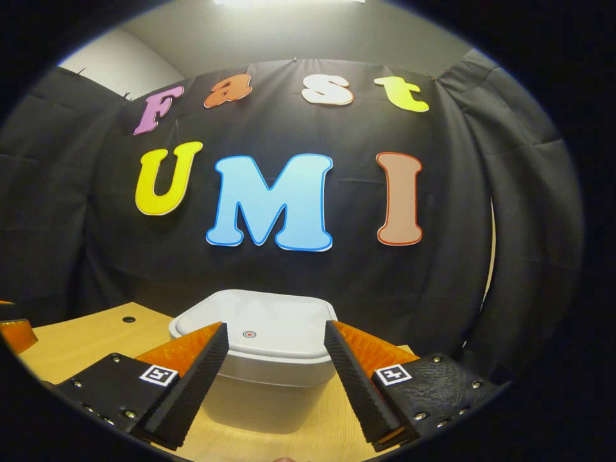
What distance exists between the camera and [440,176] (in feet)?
1.79

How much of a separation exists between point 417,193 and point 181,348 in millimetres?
651

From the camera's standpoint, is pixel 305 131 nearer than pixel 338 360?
No

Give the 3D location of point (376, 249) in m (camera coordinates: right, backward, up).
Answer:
(0.195, -0.550, -0.058)

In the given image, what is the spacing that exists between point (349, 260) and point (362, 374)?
48.0cm

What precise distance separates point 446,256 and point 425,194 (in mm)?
228

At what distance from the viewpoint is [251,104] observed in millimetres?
593

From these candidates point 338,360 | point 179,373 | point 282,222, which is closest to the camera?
point 179,373

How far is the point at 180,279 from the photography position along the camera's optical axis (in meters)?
0.56

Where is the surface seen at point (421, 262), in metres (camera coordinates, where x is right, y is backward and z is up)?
(0.357, -0.559, -0.106)

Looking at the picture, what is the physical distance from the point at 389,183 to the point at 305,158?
252mm

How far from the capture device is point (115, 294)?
0.55m

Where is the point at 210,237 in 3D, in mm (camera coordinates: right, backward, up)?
(-275, -535, -21)

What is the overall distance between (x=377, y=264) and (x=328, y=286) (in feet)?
0.52

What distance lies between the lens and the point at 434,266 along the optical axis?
21.96 inches

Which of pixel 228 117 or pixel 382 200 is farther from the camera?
pixel 228 117

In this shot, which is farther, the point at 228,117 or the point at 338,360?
the point at 228,117

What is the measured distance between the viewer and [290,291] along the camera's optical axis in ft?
1.79

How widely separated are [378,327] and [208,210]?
68.0cm

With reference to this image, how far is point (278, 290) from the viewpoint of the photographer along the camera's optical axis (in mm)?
547

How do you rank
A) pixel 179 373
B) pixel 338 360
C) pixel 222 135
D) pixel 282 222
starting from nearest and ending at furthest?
pixel 179 373
pixel 338 360
pixel 282 222
pixel 222 135

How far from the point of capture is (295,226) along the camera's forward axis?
0.53 m

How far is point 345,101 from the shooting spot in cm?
58.0
